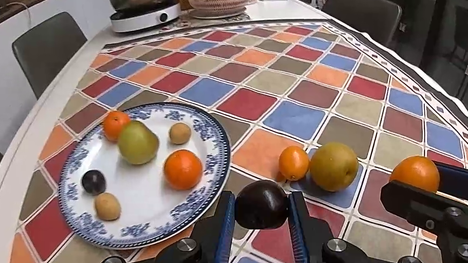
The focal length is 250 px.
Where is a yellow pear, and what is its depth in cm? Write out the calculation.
Pixel: (334, 166)
Opposite edges: (319, 187), (347, 145)
Apparent size = √((347 - 319)² + (187 - 145)²) = 50 px
Real size ≈ 4.8 cm
Distance = focal length × real size / apparent size = 250 × 4.8 / 50 = 24.0 cm
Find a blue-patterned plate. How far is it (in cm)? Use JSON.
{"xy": [199, 205], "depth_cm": 21.7}
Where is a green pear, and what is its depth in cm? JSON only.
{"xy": [137, 143], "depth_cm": 24.5}
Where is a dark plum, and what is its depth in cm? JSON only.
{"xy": [262, 205], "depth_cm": 11.0}
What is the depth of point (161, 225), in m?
0.200
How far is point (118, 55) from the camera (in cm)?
53.3
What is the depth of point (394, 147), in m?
0.296
